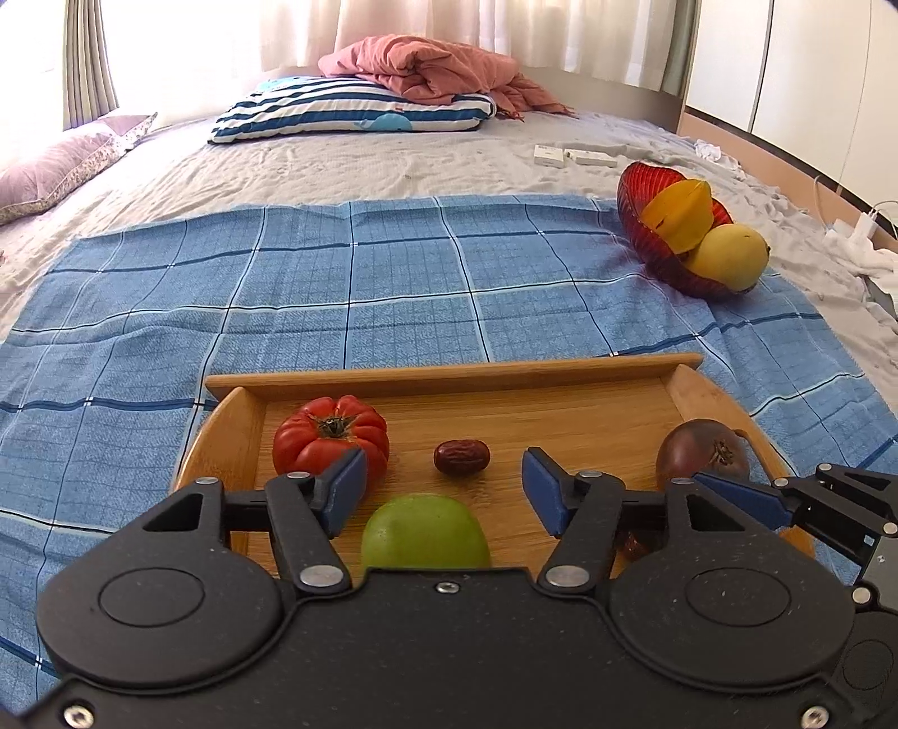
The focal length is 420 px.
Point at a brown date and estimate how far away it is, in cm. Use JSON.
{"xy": [453, 456], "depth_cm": 22.3}
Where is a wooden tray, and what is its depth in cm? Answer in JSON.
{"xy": [606, 414], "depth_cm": 27.4}
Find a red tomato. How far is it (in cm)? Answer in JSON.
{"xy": [322, 429], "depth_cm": 20.4}
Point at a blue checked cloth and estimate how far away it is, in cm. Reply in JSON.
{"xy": [107, 358], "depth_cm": 27.2}
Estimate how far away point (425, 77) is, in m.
0.827
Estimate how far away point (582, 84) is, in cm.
132.4
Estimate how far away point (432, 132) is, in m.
0.850
